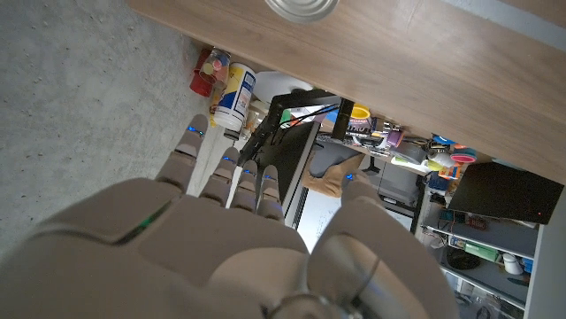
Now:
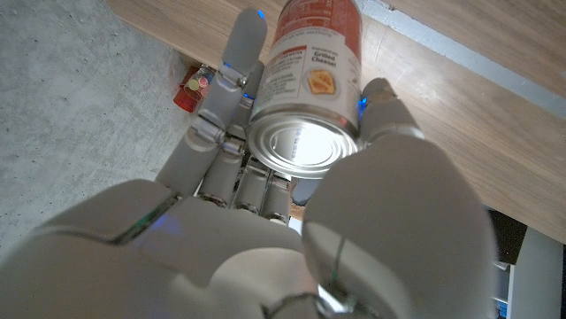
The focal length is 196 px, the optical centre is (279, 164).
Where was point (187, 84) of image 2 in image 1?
[202, 69]
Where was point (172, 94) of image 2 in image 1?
[188, 80]
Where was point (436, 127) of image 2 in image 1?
[471, 94]
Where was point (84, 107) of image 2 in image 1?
[114, 106]
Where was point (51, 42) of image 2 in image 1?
[80, 47]
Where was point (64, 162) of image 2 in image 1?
[105, 159]
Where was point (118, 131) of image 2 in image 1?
[145, 124]
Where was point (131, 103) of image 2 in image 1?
[153, 95]
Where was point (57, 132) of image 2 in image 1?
[96, 132]
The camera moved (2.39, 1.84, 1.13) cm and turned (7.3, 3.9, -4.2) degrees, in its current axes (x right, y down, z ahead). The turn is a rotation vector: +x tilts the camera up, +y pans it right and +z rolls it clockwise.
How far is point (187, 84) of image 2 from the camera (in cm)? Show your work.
Same point in image 1: (202, 69)
Lens distortion: small, but non-square pixels can throw off triangulation
Depth by eye ≈ 65.9 cm
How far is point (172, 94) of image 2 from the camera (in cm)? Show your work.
Same point in image 1: (188, 80)
Lens distortion: small, but non-square pixels can throw off triangulation
Depth by eye ≈ 73.8 cm
